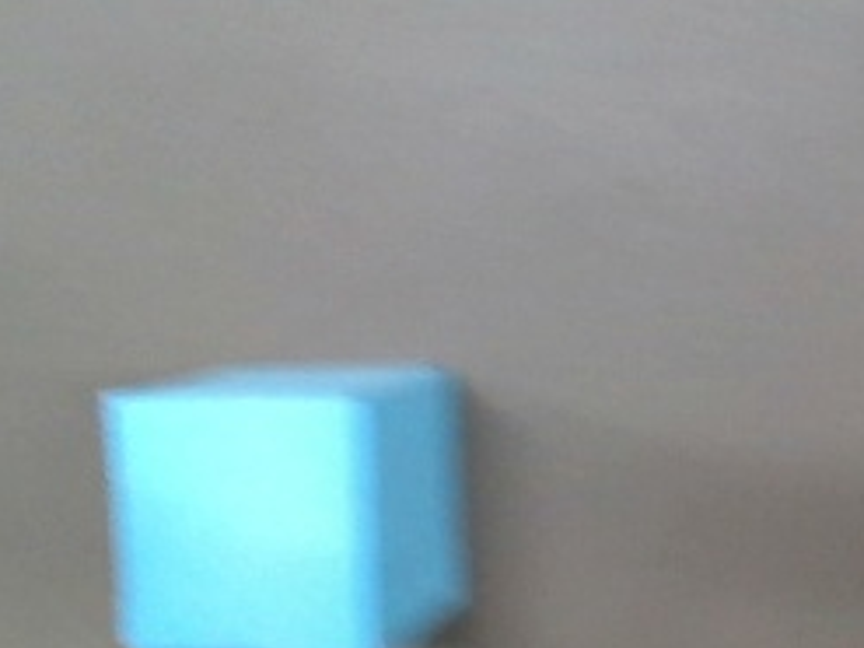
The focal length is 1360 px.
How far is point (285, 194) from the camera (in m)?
0.351
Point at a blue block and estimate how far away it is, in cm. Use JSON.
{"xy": [281, 520], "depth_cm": 29.9}
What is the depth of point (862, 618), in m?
0.328
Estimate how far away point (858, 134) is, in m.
0.319
